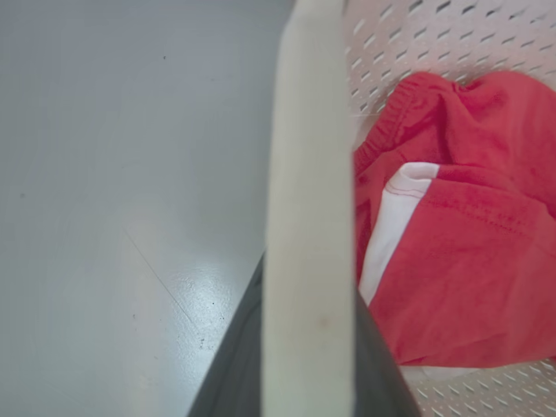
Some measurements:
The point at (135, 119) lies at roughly 26.1 centimeters from the camera.
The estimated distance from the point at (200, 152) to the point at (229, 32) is 11.6 centimeters.
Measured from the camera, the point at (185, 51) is 26.2 centimeters away.
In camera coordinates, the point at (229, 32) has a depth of 26.1 centimeters.
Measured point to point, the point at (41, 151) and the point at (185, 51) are 15.2 centimeters apart.
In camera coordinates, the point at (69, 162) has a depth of 25.7 centimeters.
